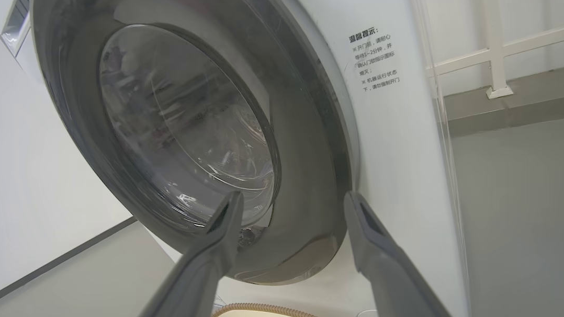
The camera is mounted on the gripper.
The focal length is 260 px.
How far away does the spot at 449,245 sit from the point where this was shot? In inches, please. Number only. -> 9.3
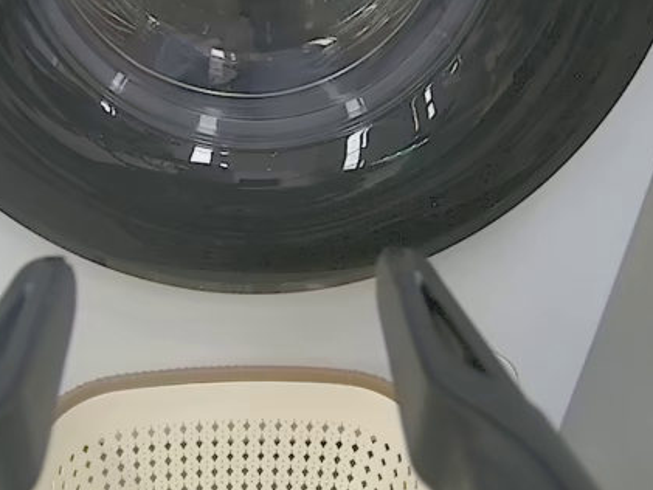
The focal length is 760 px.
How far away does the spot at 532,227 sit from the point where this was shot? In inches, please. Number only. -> 21.8
